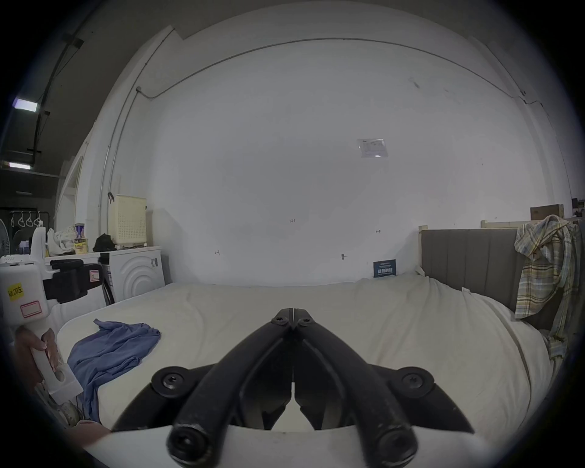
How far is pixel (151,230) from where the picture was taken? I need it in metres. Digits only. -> 1.494
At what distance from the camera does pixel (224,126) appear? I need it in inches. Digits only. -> 52.4
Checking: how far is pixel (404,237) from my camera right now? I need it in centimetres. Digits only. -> 109.9
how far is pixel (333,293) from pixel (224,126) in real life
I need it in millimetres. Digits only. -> 1642
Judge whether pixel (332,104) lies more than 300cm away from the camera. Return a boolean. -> False
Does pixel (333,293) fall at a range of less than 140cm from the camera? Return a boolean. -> True
